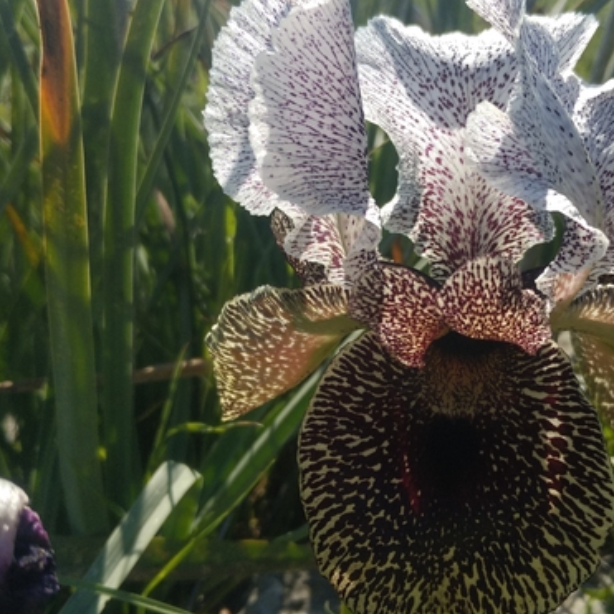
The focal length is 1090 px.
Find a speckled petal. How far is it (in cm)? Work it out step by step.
Pixel: (455, 487)
Edges: (307, 417), (598, 556)
Span in pixels = sqrt((598 - 307)**2 + (556 - 417)**2) = 322 px
Physical span ~ 6.5 cm
Distance = focal length * physical span / span in pixels = 1090 * 6.5 / 322 = 22.0 cm
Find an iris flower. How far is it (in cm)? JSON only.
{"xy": [464, 321], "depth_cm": 22.7}
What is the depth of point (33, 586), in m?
0.18
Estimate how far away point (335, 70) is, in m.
0.24
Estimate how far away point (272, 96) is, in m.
0.24
